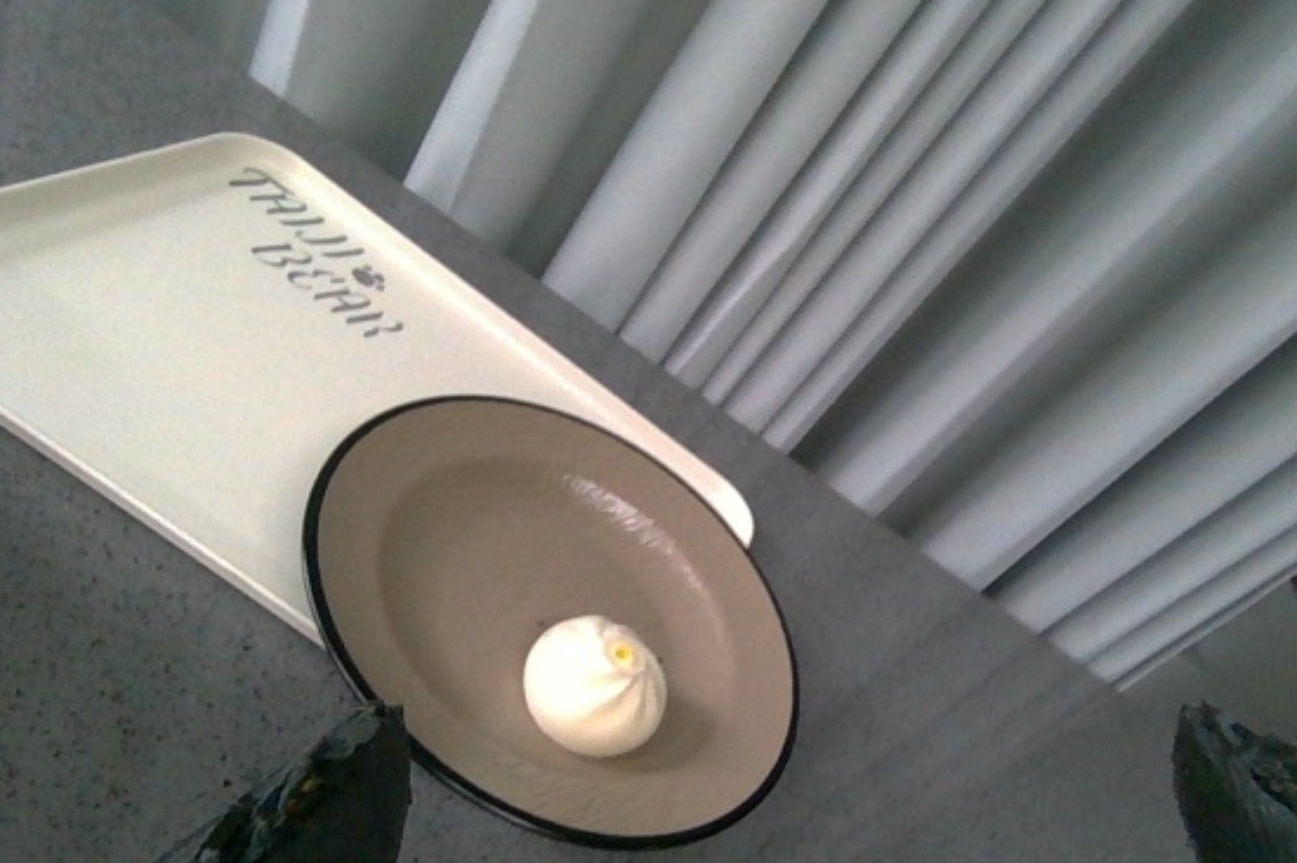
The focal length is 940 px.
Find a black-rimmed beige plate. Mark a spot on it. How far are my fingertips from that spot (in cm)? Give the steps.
Where the fingertips would meet: pixel (770, 732), depth ≈ 10.0 cm
Black-rimmed beige plate: pixel (472, 522), depth ≈ 42.0 cm
Forward = object depth − fingertip depth = 42.0 − 10.0 = 32.0 cm
Right of the fingertips ≈ -10.8 cm
Down from the fingertips ≈ -2.2 cm
Distance = √(forward² + right² + down²) = √(32.0² + (-10.8)² + (-2.2)²) = 33.8 cm
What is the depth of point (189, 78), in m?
0.576
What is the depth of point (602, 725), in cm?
35.0
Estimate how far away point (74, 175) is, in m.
0.454
